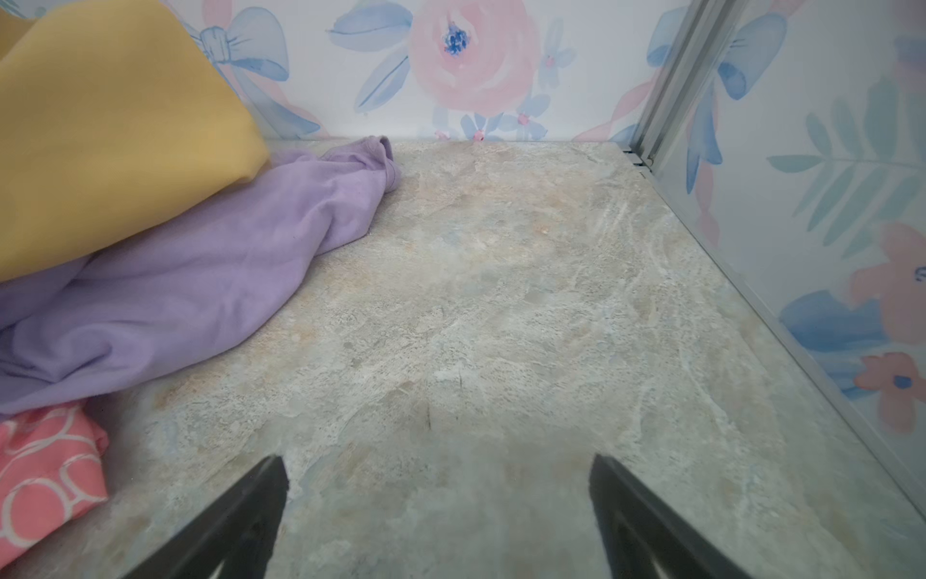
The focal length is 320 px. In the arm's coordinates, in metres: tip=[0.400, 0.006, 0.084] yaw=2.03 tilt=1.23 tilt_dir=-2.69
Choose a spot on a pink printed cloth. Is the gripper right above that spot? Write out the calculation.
Pink printed cloth: pixel (53, 443)
Spot straight below the gripper: (430, 526)
Gap right in the image ≈ -0.164 m
Gap up in the image ≈ 0.024 m
Image right, in the arm's axes = (cos(yaw), sin(yaw)) = (cos(2.03), sin(2.03)) = (-0.443, 0.896)
Image up, in the arm's axes = (-sin(yaw), cos(yaw)) = (-0.896, -0.443)
Move = gap right * image right + gap up * image up = -0.164 * (-0.443, 0.896) + 0.024 * (-0.896, -0.443) = (0.051, -0.158) m
New position = tip + move = (0.400, 0.006) + (0.051, -0.158) = (0.451, -0.152) m
Distance to move = sqrt(0.051^2 + (-0.158)^2) = 0.166 m
Lined up (within 0.02 m)? 0.166 >= 0.02, so no
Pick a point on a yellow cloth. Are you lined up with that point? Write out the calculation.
Yellow cloth: pixel (130, 131)
Spot straight below the gripper: (430, 526)
Gap right in the image ≈ -0.160 m
Gap up in the image ≈ 0.147 m
Image right, in the arm's axes = (cos(yaw), sin(yaw)) = (cos(2.03), sin(2.03)) = (-0.443, 0.896)
Image up, in the arm's axes = (-sin(yaw), cos(yaw)) = (-0.896, -0.443)
Move = gap right * image right + gap up * image up = -0.160 * (-0.443, 0.896) + 0.147 * (-0.896, -0.443) = (-0.061, -0.208) m
New position = tip + move = (0.400, 0.006) + (-0.061, -0.208) = (0.339, -0.202) m
Distance to move = sqrt((-0.061)^2 + (-0.208)^2) = 0.217 m
Lined up (within 0.02 m)? 0.217 >= 0.02, so no
